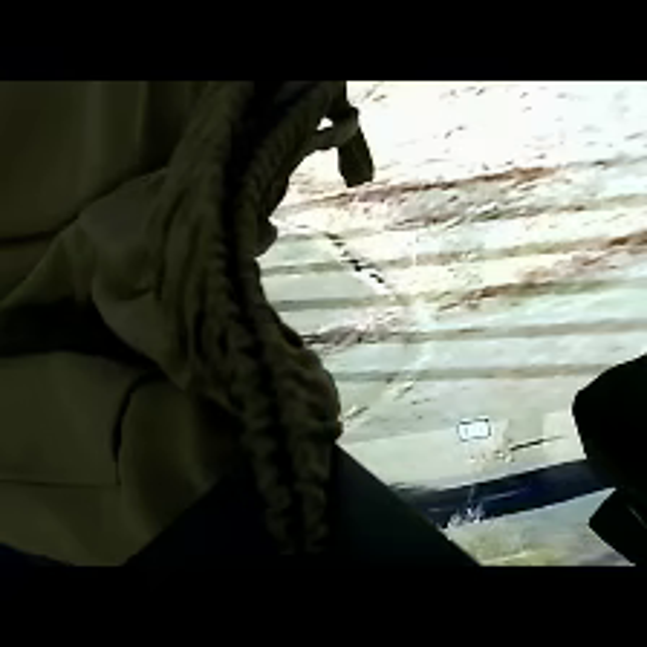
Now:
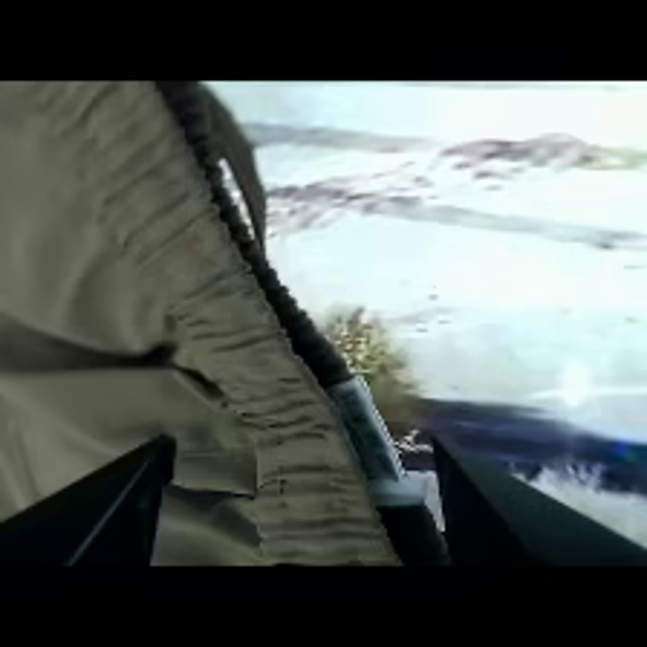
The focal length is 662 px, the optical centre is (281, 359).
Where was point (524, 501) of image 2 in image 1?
on the gripper
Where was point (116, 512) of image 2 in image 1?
on the gripper
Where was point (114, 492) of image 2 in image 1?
on the gripper
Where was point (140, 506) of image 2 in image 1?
on the gripper
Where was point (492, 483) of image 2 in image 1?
on the gripper
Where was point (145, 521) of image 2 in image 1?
on the gripper
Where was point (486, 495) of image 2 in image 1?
on the gripper
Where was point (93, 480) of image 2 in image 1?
on the gripper
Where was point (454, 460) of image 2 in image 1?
on the gripper
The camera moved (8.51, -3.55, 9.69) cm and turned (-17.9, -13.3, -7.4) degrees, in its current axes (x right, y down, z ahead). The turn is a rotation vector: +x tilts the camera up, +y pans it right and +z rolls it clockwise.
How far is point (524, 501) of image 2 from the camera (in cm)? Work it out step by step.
Match in image 1: it moves with the camera, so can't triangulate
Estimated depth ~ 12.5 cm
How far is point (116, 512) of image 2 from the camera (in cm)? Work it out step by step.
Match in image 1: it moves with the camera, so can't triangulate
Estimated depth ~ 12.6 cm
